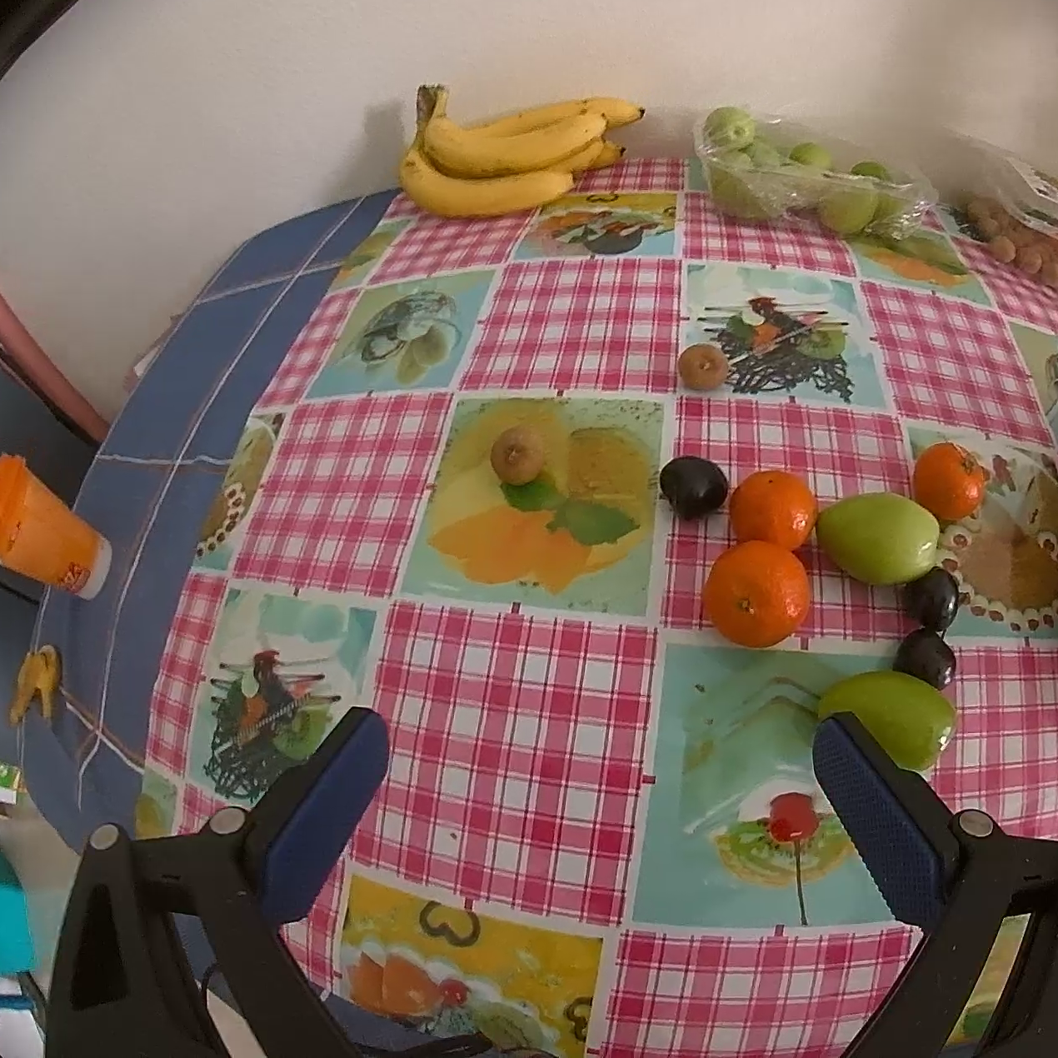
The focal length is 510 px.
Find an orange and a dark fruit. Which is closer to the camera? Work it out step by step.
Orange: pixel (756, 590), depth ≈ 17.2 cm
Dark fruit: pixel (692, 484), depth ≈ 20.7 cm
Comparison: 17.2 < 20.7
Answer: orange
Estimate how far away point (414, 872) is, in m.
0.174
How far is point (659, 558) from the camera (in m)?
0.219
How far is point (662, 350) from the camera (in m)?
0.267
